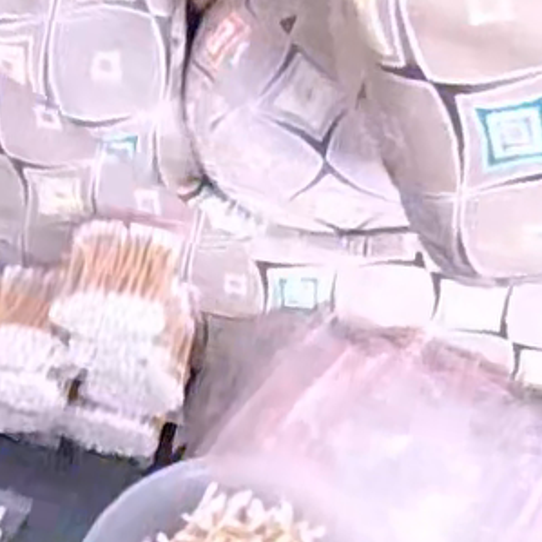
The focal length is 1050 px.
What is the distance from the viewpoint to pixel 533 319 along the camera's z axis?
63.9 centimetres

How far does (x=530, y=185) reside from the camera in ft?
1.334

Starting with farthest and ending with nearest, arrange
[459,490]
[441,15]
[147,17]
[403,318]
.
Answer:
[403,318], [459,490], [147,17], [441,15]

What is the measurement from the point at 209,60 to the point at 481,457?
0.266 m

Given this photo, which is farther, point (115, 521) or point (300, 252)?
point (300, 252)

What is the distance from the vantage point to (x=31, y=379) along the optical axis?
610 millimetres

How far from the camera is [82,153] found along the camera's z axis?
1.968ft

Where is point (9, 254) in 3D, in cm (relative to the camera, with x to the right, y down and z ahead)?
(-16.1, -1.0, 64.5)

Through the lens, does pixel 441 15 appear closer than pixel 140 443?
Yes

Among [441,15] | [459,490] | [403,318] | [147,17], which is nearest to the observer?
[441,15]

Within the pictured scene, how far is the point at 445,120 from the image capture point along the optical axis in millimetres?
394

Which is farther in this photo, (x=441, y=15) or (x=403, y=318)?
(x=403, y=318)

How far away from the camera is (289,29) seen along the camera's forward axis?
53.2 cm

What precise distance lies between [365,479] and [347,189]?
0.535 ft

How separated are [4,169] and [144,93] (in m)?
0.111

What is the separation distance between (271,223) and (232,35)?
4.76 inches

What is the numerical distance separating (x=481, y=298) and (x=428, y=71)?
27.7cm

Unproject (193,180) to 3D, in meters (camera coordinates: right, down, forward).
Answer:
(-0.044, -0.050, 0.595)

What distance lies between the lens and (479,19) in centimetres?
36.4

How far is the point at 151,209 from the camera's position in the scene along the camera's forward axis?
0.616 m

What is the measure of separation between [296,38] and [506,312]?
218 mm

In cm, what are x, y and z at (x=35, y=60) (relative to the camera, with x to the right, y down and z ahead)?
(-12.0, -10.6, 54.1)

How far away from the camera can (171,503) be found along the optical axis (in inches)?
21.63
